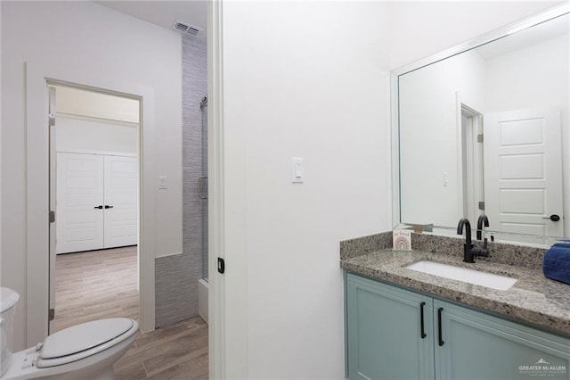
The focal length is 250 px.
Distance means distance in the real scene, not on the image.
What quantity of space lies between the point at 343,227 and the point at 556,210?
3.04ft

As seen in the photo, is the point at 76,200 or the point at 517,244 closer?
the point at 517,244

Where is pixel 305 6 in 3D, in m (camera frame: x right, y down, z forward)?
(0.10, -0.88, 1.22)

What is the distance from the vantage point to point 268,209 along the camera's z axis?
1.08 metres

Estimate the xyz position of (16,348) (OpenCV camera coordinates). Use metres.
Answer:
(-1.77, 1.04, 1.67)

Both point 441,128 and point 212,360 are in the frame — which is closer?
point 212,360

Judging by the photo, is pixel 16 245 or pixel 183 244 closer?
pixel 16 245

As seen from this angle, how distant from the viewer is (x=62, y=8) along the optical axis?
6.20ft

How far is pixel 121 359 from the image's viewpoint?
1838 mm

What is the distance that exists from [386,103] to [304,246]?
1.09 meters

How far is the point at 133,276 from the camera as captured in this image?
363 cm

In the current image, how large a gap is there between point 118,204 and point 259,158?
567 centimetres

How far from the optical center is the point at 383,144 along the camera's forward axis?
1615mm

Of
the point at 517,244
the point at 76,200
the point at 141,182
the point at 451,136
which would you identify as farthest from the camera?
the point at 76,200

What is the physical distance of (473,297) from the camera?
90 cm

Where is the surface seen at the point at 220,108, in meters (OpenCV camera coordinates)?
(-0.24, -0.31, 0.96)

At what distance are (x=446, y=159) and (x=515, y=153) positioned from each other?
1.02 ft

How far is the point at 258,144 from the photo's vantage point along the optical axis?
3.44 feet

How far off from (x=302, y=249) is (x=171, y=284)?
5.58 ft

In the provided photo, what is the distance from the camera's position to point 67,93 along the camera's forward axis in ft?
12.7

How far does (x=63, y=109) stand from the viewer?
4.10 metres

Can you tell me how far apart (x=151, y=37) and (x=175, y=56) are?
230 mm

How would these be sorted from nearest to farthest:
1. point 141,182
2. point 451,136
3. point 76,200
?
point 451,136, point 141,182, point 76,200
